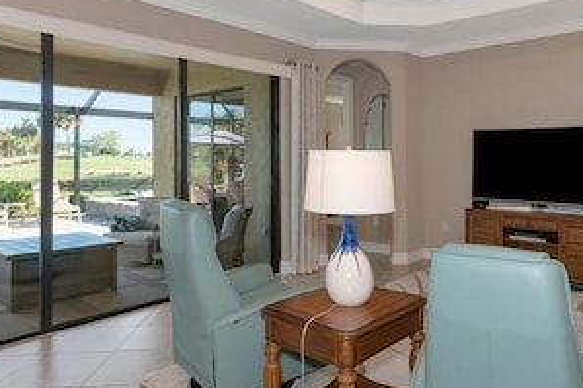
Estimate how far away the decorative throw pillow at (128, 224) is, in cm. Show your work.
Endpoints: (111, 225), (149, 225)
Physical span ≈ 34.6 cm
Apparent span = 149 - 111 = 38 px
Focal length ≈ 490 px
Distance from the camera = focal length * physical span / apparent span = 490 * 34.6 / 38 = 446.2 cm
